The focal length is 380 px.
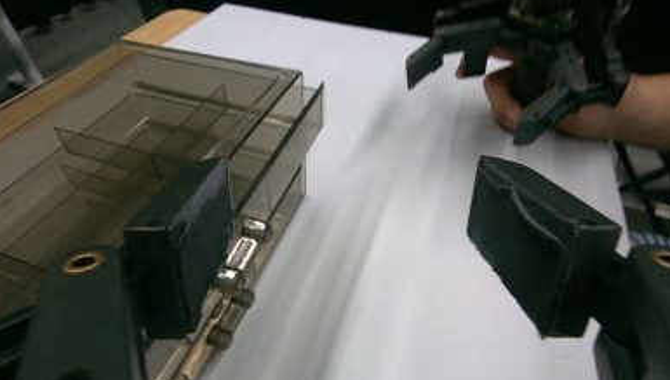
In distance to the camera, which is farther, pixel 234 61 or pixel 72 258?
pixel 234 61

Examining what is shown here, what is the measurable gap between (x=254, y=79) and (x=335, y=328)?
0.156m

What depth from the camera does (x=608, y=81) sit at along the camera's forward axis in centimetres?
23.6

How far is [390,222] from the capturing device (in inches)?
11.10

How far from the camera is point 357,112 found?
14.93 inches

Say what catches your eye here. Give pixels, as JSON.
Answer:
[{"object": "handles", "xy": [237, 278]}]

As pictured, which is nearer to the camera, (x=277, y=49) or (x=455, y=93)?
(x=455, y=93)

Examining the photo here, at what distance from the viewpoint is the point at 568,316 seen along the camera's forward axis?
7.6 centimetres

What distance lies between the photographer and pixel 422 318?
0.231 metres

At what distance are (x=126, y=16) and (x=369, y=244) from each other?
77.06 inches

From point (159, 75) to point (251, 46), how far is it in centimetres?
24.0

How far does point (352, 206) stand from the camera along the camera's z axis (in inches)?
11.48

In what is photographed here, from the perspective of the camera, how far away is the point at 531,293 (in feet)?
0.268

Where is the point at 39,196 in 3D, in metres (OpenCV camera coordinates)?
(-0.172, 0.004, 0.213)

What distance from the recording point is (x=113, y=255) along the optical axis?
2.75 inches

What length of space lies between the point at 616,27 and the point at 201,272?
0.320 meters

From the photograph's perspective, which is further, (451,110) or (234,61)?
(451,110)

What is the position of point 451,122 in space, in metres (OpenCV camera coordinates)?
(0.113, -0.065, 0.370)
